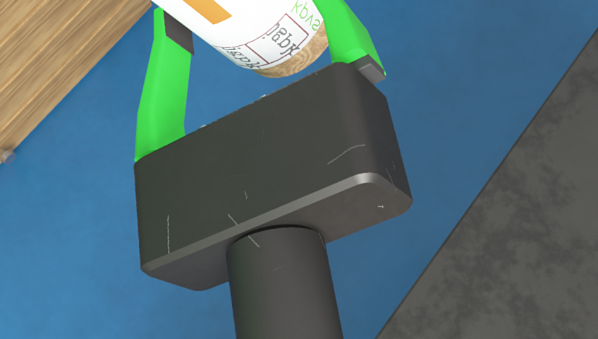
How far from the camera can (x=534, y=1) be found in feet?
4.727

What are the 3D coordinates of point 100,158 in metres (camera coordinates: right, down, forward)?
(-0.358, -0.020, 1.363)

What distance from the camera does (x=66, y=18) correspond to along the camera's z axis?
124.7cm

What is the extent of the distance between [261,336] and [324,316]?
26 millimetres

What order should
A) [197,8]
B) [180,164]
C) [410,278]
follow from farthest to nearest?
[410,278] > [197,8] > [180,164]

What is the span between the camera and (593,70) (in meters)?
0.693

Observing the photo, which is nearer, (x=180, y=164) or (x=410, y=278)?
(x=180, y=164)

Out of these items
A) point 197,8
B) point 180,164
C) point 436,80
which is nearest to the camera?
point 180,164

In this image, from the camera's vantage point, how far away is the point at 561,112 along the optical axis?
68.1 centimetres

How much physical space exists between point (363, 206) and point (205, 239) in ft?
0.226

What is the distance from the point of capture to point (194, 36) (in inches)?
56.48

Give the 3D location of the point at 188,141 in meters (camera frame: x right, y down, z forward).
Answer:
(-0.051, -0.013, 0.347)

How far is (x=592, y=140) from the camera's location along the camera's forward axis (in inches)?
26.48

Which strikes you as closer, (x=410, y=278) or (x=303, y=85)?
(x=303, y=85)

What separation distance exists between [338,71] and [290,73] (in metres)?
0.124

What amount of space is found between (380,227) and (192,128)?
38.5cm

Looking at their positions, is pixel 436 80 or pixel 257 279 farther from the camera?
pixel 436 80

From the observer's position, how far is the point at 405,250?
4.262 ft

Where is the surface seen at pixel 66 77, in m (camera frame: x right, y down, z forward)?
(-0.417, -0.165, 1.358)

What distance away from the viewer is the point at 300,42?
0.413 m

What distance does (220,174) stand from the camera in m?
0.330

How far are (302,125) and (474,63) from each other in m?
1.150

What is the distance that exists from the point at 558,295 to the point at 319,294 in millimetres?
392
